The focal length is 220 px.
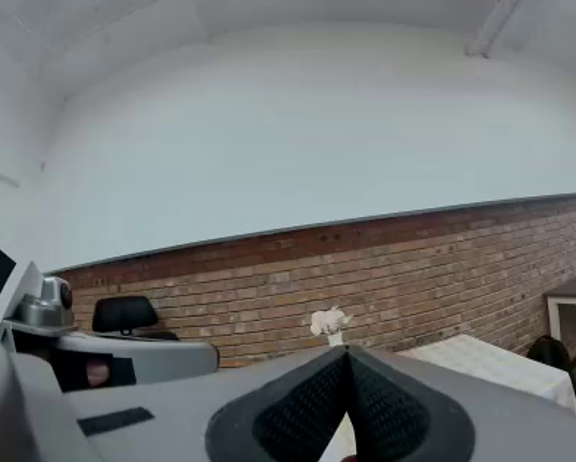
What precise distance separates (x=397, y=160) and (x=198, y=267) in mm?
1274

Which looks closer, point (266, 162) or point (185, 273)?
point (266, 162)

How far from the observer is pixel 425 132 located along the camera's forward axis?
1.088 m

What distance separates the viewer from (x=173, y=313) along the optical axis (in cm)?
126.4

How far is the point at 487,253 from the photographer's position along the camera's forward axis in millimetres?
993

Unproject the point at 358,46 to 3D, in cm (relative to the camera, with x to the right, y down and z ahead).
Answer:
(43.3, -137.3, 130.9)

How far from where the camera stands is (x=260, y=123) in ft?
4.066

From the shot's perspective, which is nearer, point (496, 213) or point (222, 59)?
point (496, 213)

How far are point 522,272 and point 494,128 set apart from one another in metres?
1.029

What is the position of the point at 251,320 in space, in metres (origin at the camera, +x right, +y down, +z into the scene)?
(-0.210, 0.475, 1.170)

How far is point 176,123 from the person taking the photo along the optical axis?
1.337 m

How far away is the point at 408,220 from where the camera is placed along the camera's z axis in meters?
1.130

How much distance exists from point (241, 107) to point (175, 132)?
17.19 inches

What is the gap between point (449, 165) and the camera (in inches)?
40.25

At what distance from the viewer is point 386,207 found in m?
1.034

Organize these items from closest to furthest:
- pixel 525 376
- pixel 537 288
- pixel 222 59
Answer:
pixel 525 376 < pixel 537 288 < pixel 222 59

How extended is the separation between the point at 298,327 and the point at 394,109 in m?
1.394

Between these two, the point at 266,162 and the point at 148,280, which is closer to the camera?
the point at 266,162

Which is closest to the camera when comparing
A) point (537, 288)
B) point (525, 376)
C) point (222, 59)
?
point (525, 376)

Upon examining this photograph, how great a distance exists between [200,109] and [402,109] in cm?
125.9

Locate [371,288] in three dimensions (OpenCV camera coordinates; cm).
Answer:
(43.4, 30.7, 109.1)

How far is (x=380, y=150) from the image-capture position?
110.4 centimetres

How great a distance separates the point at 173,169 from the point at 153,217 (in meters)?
0.293
